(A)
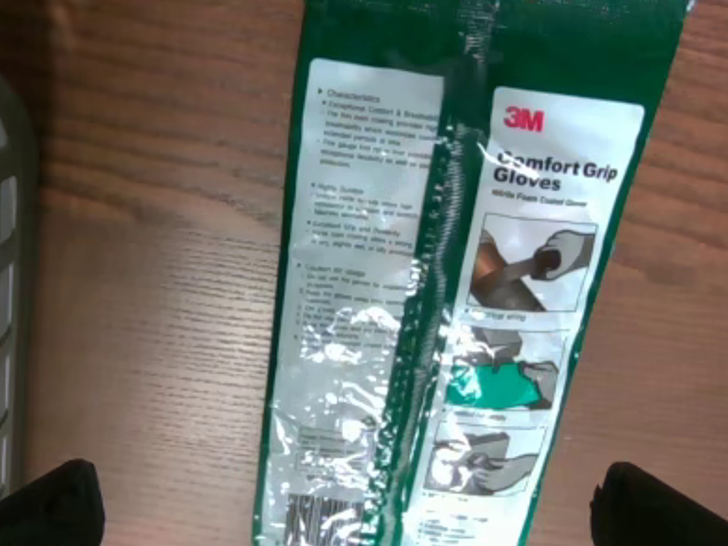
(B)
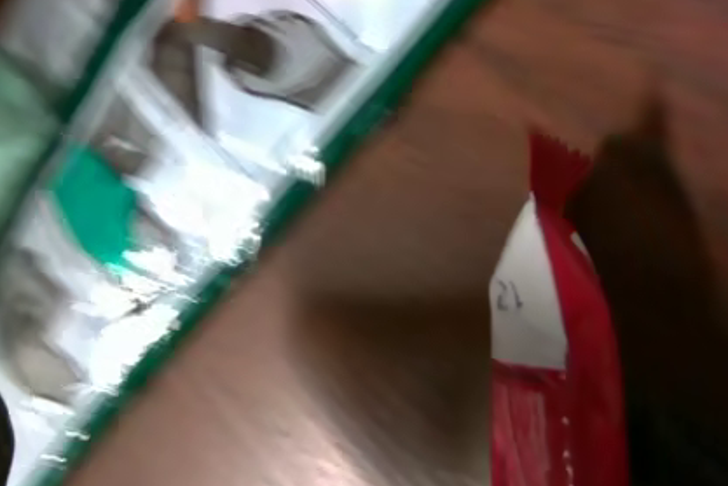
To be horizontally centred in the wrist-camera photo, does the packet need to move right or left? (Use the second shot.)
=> Left
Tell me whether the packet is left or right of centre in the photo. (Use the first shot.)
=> Right
